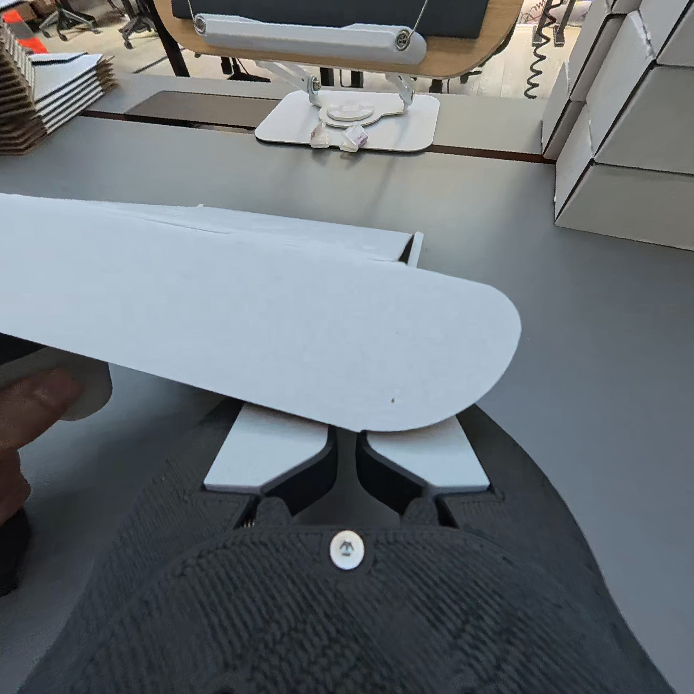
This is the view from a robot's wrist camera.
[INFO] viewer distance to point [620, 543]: 0.136 m.
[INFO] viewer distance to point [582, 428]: 0.165 m.
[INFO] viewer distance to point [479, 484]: 0.064 m.
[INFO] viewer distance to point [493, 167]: 0.315 m.
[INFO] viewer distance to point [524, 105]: 0.394 m.
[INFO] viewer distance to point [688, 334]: 0.195 m.
